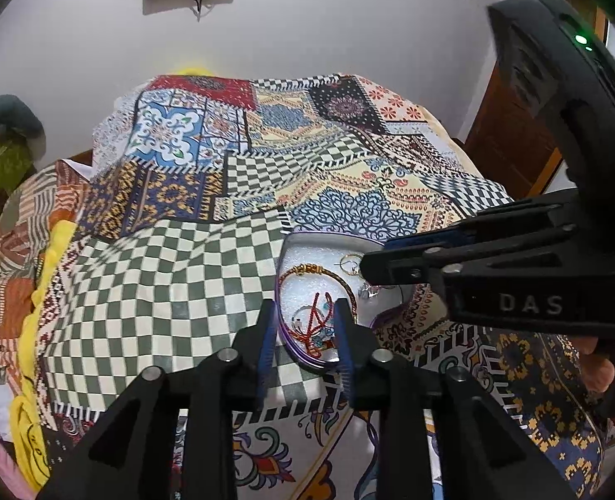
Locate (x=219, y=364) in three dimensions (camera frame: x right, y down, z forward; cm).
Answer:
(-2.9, 3.8, 7.5)

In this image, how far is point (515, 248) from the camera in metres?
0.067

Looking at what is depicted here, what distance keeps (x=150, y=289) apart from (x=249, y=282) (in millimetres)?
82

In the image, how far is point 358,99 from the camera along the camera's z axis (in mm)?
554

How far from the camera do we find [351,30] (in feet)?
3.116

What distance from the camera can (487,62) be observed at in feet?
3.942

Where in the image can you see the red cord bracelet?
[315, 320]

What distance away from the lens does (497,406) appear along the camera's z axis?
0.159 ft

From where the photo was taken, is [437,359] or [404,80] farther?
[404,80]

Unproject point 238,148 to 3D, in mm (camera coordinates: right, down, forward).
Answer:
(-110, -160, 375)

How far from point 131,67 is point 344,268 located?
1.307 m

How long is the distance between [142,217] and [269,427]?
260 millimetres

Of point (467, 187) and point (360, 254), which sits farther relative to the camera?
point (467, 187)

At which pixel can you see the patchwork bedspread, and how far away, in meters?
[160, 274], 0.187 meters

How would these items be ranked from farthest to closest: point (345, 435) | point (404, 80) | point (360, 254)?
point (404, 80), point (360, 254), point (345, 435)

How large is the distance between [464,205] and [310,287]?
195 mm

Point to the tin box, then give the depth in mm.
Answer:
(327, 241), 195 mm

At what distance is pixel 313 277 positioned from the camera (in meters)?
0.181

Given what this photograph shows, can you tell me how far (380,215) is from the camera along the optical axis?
243mm

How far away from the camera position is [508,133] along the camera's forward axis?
128.3cm
